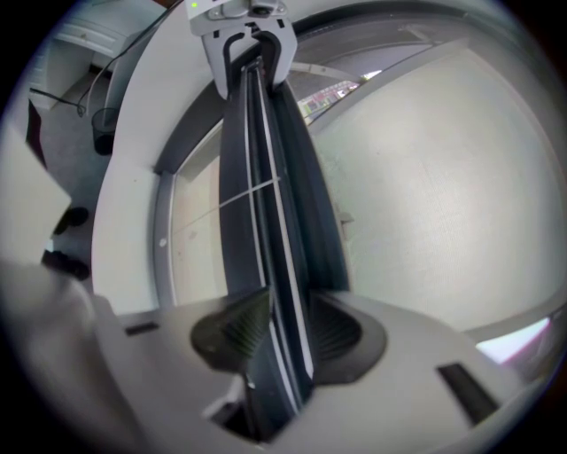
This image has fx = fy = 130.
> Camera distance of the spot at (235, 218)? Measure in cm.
about 15.6 cm
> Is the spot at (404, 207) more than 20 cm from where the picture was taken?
yep
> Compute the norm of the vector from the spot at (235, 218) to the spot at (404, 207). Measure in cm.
about 39.4 cm
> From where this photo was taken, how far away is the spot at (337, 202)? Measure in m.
about 0.425 m
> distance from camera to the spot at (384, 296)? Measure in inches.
about 11.9 in
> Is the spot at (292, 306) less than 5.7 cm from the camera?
nope
